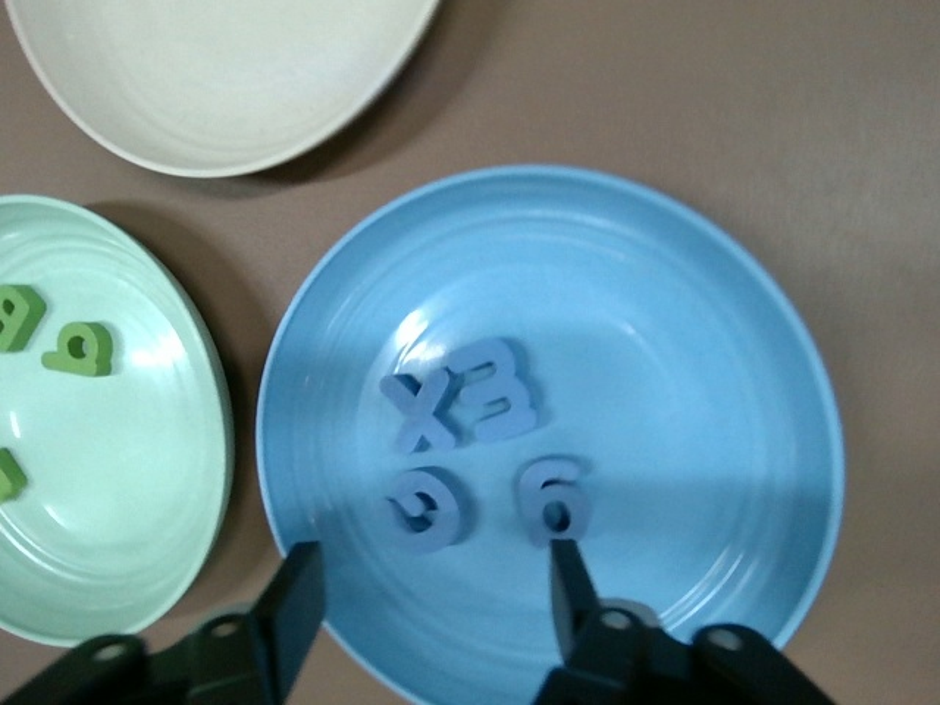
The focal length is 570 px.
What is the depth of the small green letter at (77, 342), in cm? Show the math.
Actual size ≈ 2.4 cm
Edges: (75, 373), (79, 322)
Apparent size = √((79 - 75)² + (373 - 322)²) = 51 px
Depth = focal length · actual size / apparent size = 570 · 2.4 / 51 = 26.8 cm
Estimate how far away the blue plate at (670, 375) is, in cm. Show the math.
Actual size ≈ 19.5 cm
Edges: (263, 489), (821, 365)
Apparent size = √((821 - 263)² + (489 - 365)²) = 572 px
Depth = focal length · actual size / apparent size = 570 · 19.5 / 572 = 19.4 cm
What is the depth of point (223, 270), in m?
0.244
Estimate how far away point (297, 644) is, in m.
0.133
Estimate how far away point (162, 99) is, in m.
0.237
